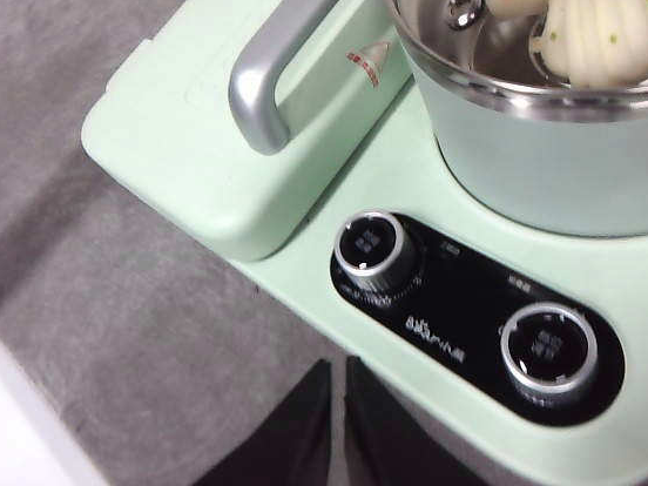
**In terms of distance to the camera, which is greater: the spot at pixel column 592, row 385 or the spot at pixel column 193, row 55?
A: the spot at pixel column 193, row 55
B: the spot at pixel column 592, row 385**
A

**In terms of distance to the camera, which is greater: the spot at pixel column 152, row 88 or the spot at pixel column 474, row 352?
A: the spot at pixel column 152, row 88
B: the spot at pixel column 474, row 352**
A

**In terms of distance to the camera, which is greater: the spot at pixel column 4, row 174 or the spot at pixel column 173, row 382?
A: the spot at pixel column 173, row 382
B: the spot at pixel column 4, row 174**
B

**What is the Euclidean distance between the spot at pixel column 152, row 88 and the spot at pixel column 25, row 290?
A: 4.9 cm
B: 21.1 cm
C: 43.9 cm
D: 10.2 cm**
B

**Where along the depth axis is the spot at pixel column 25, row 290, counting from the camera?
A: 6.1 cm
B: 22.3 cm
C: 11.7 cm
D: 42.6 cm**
D

